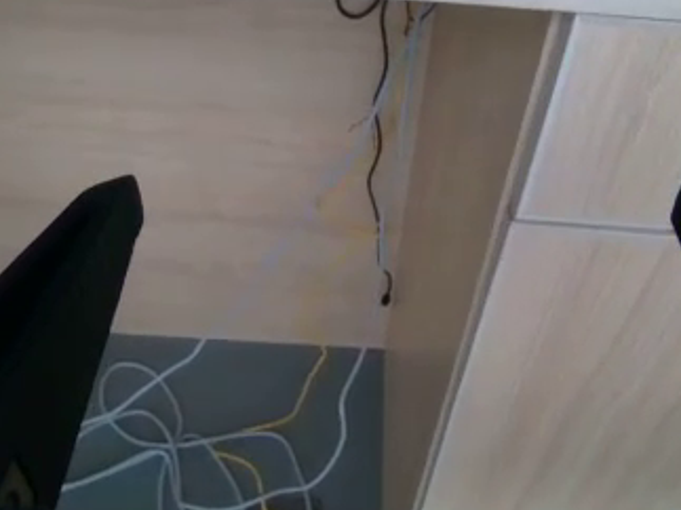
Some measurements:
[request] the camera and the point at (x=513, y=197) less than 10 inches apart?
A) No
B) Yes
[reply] A) No
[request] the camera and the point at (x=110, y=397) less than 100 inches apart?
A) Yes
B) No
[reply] A) Yes
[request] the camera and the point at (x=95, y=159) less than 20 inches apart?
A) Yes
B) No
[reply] B) No
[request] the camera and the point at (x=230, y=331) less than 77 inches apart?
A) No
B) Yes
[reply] B) Yes
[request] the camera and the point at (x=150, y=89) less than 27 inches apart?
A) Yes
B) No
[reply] B) No
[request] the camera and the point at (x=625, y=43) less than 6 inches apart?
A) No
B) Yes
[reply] A) No
